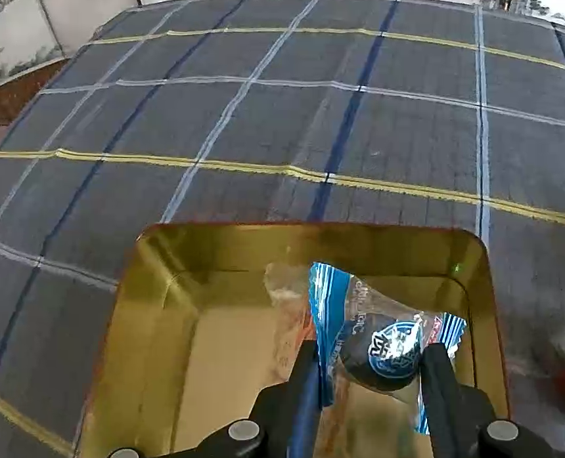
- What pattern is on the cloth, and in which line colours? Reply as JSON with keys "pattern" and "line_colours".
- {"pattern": "plaid", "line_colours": ["yellow", "blue", "light blue", "white"]}
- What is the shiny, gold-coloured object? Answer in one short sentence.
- It is an open metal tin or tray with rounded corners.
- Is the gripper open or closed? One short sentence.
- The gripper is partly closed, with its fingers on either side of a wrapped item.
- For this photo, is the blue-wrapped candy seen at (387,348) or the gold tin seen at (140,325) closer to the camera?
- the blue-wrapped candy
